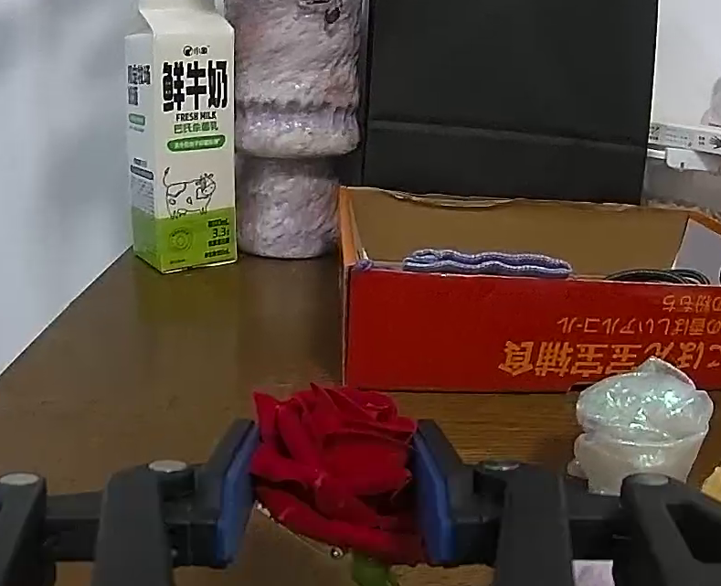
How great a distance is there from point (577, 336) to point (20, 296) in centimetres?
65.2

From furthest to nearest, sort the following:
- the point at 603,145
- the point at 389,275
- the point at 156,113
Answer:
1. the point at 603,145
2. the point at 156,113
3. the point at 389,275

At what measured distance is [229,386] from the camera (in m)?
0.379

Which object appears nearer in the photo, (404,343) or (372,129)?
(404,343)

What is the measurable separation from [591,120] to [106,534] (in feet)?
1.879

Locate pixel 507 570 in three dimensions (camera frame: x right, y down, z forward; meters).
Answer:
(0.018, 0.033, 0.075)

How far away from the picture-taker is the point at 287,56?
1.773 ft

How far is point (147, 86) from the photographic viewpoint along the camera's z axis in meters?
0.510

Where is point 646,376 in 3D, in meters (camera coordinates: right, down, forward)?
(0.128, 0.038, 0.285)

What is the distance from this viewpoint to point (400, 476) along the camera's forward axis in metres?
0.134

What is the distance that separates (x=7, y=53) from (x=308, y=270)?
0.431 metres

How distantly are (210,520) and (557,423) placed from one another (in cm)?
29.0

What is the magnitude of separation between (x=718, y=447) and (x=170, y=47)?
474 mm

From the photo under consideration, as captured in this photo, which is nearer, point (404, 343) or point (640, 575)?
point (640, 575)

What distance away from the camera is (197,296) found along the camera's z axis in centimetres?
51.2

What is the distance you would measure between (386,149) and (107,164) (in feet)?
1.049

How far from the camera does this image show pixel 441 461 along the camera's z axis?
0.395ft

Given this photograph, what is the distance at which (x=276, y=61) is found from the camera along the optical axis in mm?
542

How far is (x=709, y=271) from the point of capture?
0.540 metres

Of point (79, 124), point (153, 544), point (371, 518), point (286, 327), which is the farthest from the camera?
point (79, 124)

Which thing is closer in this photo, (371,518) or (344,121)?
(371,518)

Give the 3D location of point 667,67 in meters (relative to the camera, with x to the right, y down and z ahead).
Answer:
(0.337, -0.243, 0.663)

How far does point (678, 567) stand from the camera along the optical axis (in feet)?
0.231
